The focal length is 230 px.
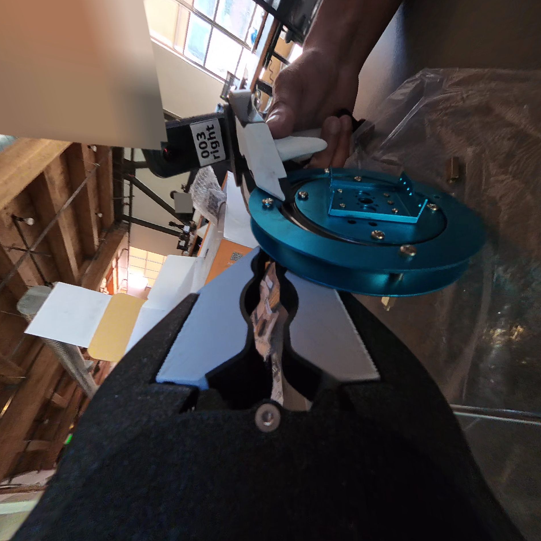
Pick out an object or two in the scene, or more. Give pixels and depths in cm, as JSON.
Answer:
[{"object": "loose brass standoff", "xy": [453, 169], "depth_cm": 14.2}]

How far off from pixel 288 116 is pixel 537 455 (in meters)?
0.229

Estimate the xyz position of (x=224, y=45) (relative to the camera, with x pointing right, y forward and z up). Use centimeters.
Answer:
(-91.5, 457.0, 450.7)

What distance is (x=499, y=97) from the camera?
0.132 m

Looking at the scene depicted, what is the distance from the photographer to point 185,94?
497.1 cm

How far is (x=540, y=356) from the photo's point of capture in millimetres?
93

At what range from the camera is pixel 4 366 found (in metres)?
3.985

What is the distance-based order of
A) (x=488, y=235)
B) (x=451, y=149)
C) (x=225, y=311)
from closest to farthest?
(x=225, y=311) < (x=488, y=235) < (x=451, y=149)

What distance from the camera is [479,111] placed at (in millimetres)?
140

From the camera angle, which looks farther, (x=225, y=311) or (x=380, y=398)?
(x=225, y=311)

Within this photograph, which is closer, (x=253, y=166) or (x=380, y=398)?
(x=380, y=398)

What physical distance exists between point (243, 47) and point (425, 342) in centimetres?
638.6

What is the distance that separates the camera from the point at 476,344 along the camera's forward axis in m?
0.112

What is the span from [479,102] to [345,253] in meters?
0.149

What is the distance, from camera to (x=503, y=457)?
0.095 metres

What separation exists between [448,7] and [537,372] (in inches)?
10.75

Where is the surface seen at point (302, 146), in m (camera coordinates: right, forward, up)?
(0.021, 0.155, 0.084)

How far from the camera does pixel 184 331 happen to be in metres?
0.077
